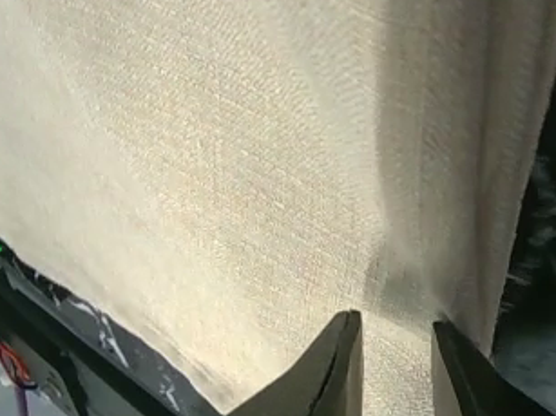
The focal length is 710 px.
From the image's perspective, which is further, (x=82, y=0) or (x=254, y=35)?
(x=82, y=0)

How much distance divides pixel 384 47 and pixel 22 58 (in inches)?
5.60

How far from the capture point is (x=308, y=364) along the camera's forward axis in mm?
114

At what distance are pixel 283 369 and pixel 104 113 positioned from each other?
3.45 inches

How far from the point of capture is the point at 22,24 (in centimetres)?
21.1

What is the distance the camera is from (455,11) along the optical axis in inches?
4.04

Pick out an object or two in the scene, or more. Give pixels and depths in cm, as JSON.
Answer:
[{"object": "napkin", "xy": [212, 71], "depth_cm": 15.9}]

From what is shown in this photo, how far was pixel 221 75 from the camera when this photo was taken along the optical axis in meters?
0.157

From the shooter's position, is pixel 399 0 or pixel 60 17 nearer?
pixel 399 0

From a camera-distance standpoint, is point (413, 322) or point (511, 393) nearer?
point (511, 393)

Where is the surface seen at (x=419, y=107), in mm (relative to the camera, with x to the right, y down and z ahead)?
(24, -17, 117)

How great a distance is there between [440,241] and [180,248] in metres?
0.108

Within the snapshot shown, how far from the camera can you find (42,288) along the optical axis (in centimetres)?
36.8

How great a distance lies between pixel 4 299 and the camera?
1.365ft

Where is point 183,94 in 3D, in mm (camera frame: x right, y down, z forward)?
(-21, -26, 172)

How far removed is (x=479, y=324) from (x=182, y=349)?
0.510 feet

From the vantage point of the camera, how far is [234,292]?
209 millimetres

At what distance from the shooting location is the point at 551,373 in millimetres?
133
